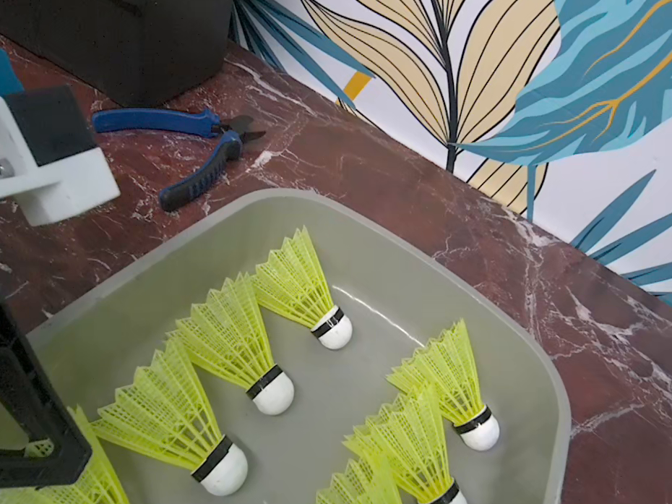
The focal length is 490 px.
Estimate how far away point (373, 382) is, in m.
0.348
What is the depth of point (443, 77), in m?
0.554
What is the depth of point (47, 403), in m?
0.187
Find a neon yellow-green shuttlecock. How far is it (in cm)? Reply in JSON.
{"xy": [157, 419], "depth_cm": 24.5}
